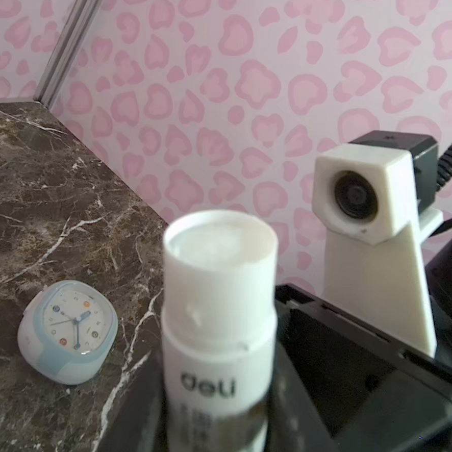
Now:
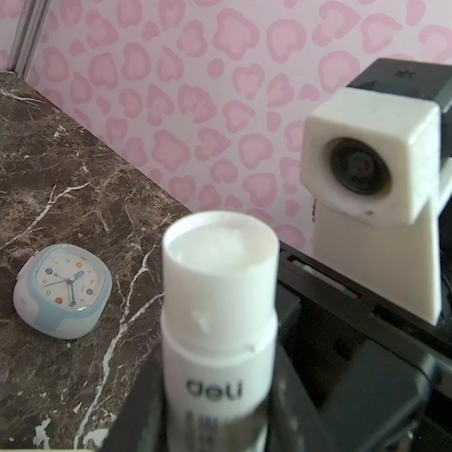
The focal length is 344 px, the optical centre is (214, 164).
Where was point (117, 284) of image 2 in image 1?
[122, 328]
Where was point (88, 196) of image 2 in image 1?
[100, 231]
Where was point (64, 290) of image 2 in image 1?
[69, 330]
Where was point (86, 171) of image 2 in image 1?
[100, 205]
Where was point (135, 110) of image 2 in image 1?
[153, 148]
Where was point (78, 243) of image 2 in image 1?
[87, 280]
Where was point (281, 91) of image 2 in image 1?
[300, 142]
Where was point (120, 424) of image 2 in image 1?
on the gripper
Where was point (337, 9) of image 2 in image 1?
[359, 69]
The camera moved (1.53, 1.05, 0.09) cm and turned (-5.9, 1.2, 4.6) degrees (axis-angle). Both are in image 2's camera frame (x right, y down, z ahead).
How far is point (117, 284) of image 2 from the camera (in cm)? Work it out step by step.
Same point in image 1: (122, 328)
Lens distortion: small, but non-square pixels can throw off triangulation
Depth by eye ≈ 47.0 cm
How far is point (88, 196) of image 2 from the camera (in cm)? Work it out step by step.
Same point in image 1: (100, 231)
Lens distortion: small, but non-square pixels can throw off triangulation
Depth by eye ≈ 56.5 cm
